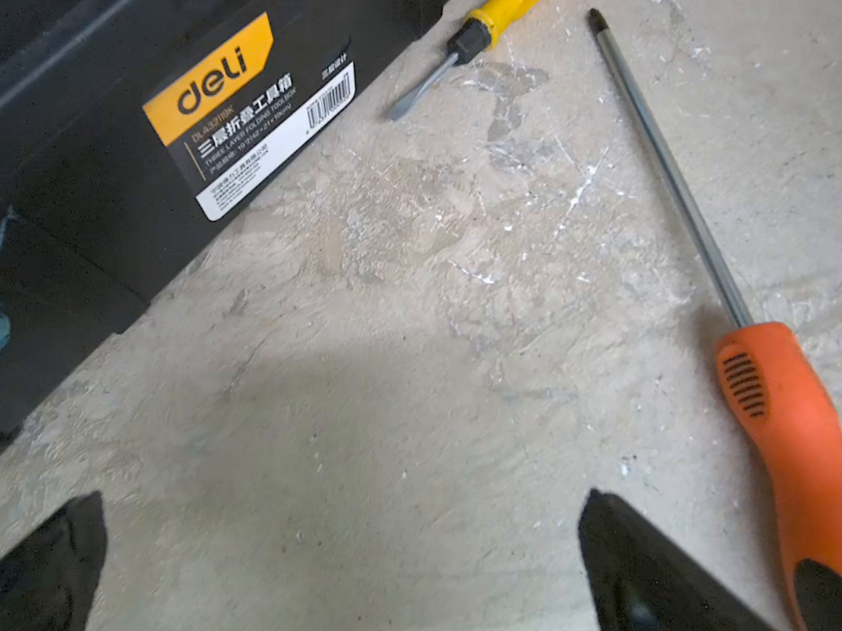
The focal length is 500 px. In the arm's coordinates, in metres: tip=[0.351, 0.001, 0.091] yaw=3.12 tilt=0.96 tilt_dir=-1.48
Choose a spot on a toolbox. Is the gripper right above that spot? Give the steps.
Toolbox: pixel (103, 35)
Where the gripper would land: (386, 522)
Gap right in the picture ≈ -0.052 m
Gap up in the picture ≈ 0.095 m
Picture right, in the arm's axes = (cos(yaw), sin(yaw)) = (cos(3.12), sin(3.12)) = (-1.000, 0.022)
Picture up, in the arm's axes = (-sin(yaw), cos(yaw)) = (-0.022, -1.000)
Move = gap right · picture right + gap up · picture up = -0.052 · (-1.000, 0.022) + 0.095 · (-0.022, -1.000) = (0.050, -0.096) m
New position = tip + move = (0.351, 0.001) + (0.050, -0.096) = (0.401, -0.095) m
Length of the move = √(0.050² + (-0.096)²) = 0.108 m
Lined up (within 0.02 m)? 0.108 ≥ 0.02, so no
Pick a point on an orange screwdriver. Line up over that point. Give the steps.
Orange screwdriver: pixel (821, 499)
Where the gripper would land: (386, 522)
Gap right in the picture ≈ 0.119 m
Gap up in the picture ≈ 0.005 m
Picture right, in the arm's axes = (cos(yaw), sin(yaw)) = (cos(3.12), sin(3.12)) = (-1.000, 0.022)
Picture up, in the arm's axes = (-sin(yaw), cos(yaw)) = (-0.022, -1.000)
Move = gap right · picture right + gap up · picture up = 0.119 · (-1.000, 0.022) + 0.005 · (-0.022, -1.000) = (-0.119, -0.002) m
New position = tip + move = (0.351, 0.001) + (-0.119, -0.002) = (0.232, -0.001) m
Length of the move = √((-0.119)² + (-0.002)²) = 0.119 m
Lined up before moving (within 0.02 m)? 0.119 ≥ 0.02, so no
